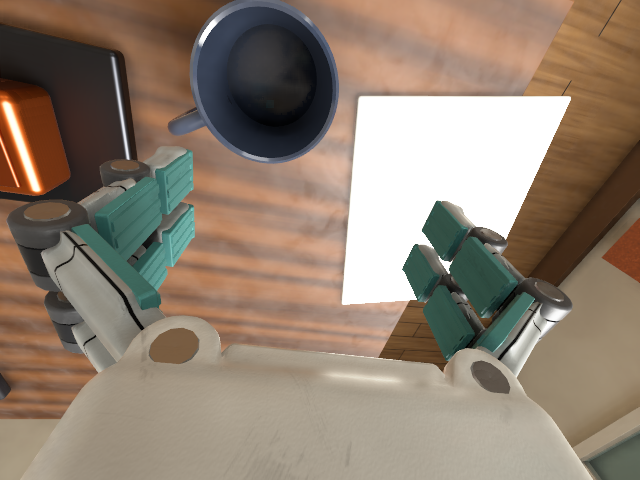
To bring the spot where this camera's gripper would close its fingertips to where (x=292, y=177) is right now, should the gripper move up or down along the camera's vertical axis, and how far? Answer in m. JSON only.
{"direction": "up", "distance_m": 0.056}

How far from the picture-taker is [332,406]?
0.04 m

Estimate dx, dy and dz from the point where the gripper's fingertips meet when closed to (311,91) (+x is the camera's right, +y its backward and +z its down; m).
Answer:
(-0.004, -0.106, -0.123)

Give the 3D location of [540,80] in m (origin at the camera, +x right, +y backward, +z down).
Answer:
(0.773, -0.979, -0.559)

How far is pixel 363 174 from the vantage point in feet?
1.00

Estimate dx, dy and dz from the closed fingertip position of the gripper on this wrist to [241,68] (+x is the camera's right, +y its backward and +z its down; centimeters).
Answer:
(-6.3, -9.1, -13.5)

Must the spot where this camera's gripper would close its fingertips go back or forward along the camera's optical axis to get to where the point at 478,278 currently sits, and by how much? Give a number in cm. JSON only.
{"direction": "back", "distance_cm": 4.1}

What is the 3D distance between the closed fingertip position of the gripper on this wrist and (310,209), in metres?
0.18

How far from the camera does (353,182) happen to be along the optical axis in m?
0.31

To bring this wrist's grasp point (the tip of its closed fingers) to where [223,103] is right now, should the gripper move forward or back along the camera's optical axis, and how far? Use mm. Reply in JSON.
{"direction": "forward", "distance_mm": 69}

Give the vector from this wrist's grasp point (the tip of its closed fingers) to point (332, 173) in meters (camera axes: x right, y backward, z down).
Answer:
(0.018, -0.158, -0.061)

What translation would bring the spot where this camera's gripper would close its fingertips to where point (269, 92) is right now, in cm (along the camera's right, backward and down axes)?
(-4.2, -10.3, -12.1)

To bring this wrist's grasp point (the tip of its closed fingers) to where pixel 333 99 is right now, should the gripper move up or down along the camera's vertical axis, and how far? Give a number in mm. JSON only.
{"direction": "up", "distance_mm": 78}

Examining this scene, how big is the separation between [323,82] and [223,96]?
81 millimetres

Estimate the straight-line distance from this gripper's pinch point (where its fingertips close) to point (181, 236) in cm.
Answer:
6.4

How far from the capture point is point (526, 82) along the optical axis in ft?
0.90

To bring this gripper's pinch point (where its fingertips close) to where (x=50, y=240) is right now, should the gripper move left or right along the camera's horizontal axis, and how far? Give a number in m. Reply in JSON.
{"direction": "left", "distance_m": 0.061}

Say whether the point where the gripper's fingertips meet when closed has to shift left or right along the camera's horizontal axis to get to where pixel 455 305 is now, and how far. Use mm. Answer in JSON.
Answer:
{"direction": "right", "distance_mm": 63}

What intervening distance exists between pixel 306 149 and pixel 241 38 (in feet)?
0.39

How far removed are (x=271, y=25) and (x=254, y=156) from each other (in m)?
0.12
